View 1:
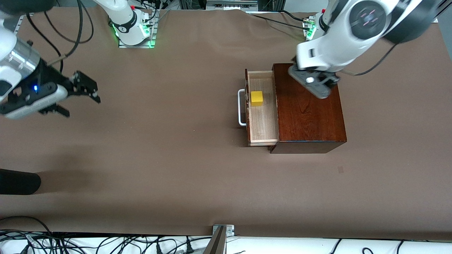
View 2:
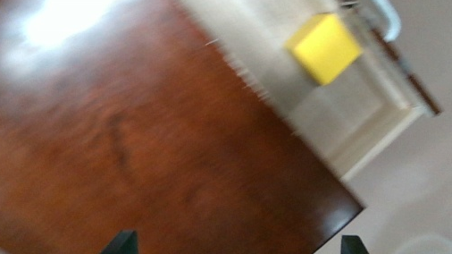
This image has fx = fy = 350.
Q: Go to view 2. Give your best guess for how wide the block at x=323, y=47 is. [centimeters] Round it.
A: 6 cm.
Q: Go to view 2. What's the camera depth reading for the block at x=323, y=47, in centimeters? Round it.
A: 34 cm.
